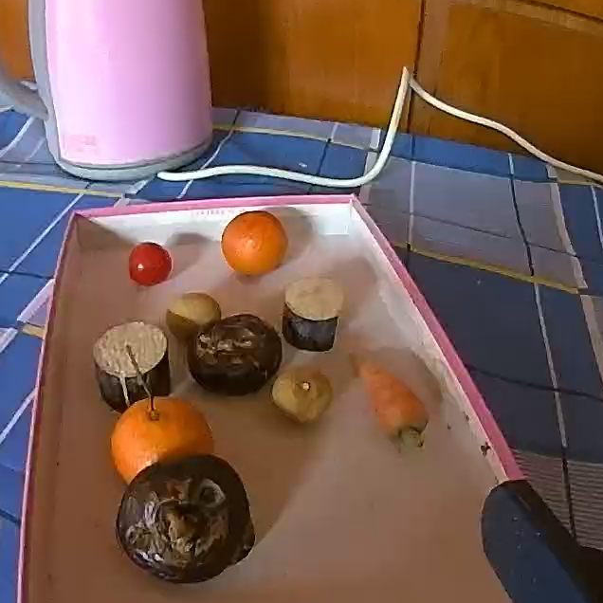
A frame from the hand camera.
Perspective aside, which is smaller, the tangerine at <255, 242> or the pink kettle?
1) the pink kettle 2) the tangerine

2)

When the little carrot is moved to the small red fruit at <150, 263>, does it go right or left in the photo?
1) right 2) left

2)

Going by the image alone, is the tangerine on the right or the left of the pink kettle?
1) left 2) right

2)

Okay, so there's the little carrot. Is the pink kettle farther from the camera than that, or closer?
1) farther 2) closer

1)

